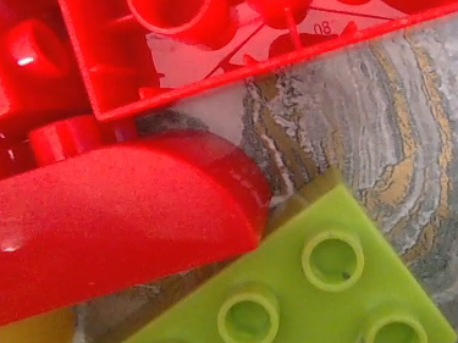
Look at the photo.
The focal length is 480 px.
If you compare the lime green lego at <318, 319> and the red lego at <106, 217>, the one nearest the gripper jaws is the lime green lego.
